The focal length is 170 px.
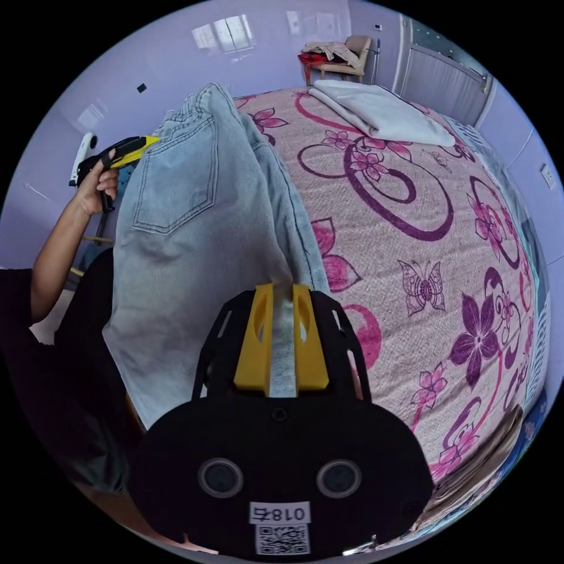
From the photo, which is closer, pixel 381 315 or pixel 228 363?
pixel 228 363

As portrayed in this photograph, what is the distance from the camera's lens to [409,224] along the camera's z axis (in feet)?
0.565

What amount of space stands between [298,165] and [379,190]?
0.396 feet

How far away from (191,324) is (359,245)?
0.215 m

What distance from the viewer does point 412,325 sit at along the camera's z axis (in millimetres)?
153

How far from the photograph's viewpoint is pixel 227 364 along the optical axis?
0.067 m

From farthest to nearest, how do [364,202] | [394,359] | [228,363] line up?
[364,202] > [394,359] > [228,363]

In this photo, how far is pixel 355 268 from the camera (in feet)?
0.567

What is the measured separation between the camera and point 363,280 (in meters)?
0.170

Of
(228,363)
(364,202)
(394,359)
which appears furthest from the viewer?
(364,202)

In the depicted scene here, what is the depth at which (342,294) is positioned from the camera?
0.170 m

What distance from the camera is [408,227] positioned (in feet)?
0.565

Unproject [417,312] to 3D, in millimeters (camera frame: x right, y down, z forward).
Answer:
(158, 28, 155)

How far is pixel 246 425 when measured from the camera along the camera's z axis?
0.136 feet

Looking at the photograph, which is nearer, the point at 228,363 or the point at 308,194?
the point at 228,363

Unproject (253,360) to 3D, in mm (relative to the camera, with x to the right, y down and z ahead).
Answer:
(-12, 32, 69)

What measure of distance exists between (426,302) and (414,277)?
0.035 metres

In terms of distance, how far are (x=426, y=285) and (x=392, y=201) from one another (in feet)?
0.394

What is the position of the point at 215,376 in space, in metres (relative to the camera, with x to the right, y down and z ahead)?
(-0.027, 0.037, 0.061)

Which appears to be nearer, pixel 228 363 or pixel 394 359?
pixel 228 363

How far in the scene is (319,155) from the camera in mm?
205

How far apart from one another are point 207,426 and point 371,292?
181 mm

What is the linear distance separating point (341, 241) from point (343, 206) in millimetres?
50
